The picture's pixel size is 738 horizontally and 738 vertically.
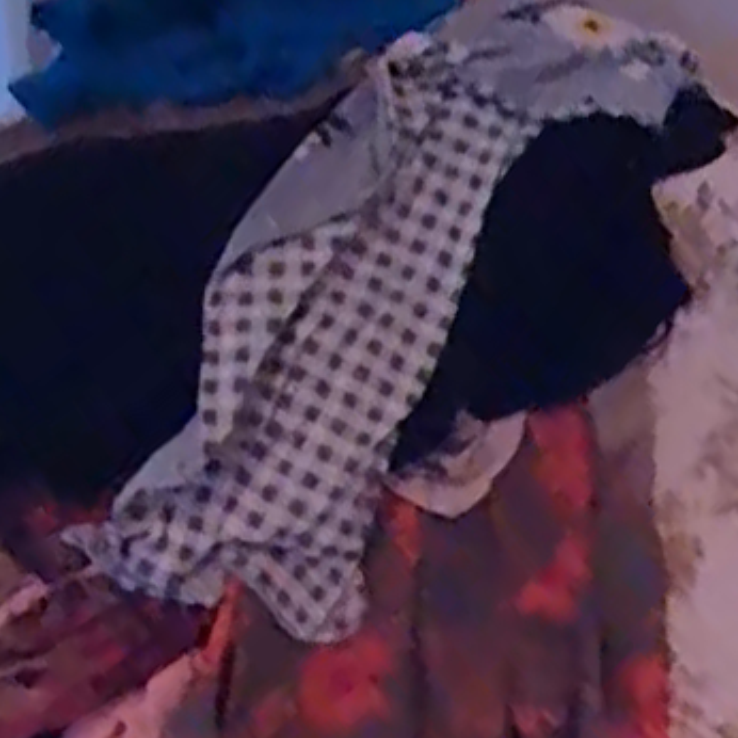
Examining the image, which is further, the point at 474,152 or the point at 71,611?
the point at 474,152

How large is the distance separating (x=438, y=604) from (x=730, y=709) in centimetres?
19.9

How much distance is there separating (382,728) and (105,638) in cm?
21.2

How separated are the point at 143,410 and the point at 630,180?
350mm

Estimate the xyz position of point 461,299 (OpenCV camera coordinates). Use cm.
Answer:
(5.9, -4.4, 86.9)

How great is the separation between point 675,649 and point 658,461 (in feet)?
0.421

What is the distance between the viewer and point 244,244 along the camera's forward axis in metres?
0.828

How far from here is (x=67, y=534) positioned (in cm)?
79.0

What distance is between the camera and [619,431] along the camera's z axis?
35.71 inches

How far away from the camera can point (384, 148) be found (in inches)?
34.67

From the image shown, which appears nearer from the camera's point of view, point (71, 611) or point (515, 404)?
point (71, 611)

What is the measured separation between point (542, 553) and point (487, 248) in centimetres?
20.9

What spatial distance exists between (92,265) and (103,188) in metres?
0.050

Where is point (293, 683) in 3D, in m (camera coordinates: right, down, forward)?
(-0.049, 0.205, 0.878)

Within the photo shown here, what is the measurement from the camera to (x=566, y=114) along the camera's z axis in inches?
35.98

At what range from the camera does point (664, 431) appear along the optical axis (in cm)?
90.8

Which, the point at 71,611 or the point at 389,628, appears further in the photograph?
the point at 389,628

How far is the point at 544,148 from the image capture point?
90.8 cm

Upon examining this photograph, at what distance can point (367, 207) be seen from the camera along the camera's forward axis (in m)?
0.866

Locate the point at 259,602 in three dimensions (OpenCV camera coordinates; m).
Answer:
(-0.067, 0.142, 0.823)

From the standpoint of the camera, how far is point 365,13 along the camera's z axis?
41.25 inches
